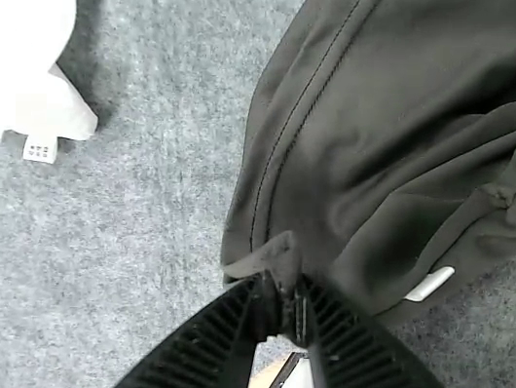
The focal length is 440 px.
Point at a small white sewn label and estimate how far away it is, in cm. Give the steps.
Location: (433, 281)
Edge pixels: (411, 300), (450, 266)
Size in the image = √((450 − 411)² + (300 − 266)²) = 52 px
Real size ≈ 2.2 cm
Depth = focal length × real size / size in the image = 440 × 2.2 / 52 = 18.6 cm
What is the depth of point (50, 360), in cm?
24.9
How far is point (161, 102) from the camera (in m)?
0.210
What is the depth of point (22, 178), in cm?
22.4
